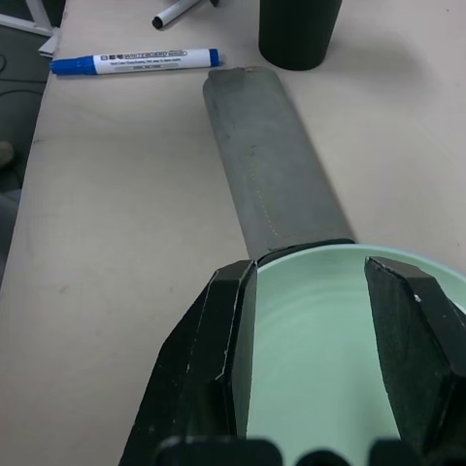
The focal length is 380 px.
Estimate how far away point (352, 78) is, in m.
0.29
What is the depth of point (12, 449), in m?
0.14
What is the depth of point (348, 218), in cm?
22.1
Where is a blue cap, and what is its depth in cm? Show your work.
Position in the image: (74, 66)
Edges: (49, 65), (93, 65)
Span in pixels = 93 - 49 = 44 px
Actual span ≈ 2.9 cm
Depth = focal length * actual span / span in pixels = 380 * 2.9 / 44 = 25.0 cm
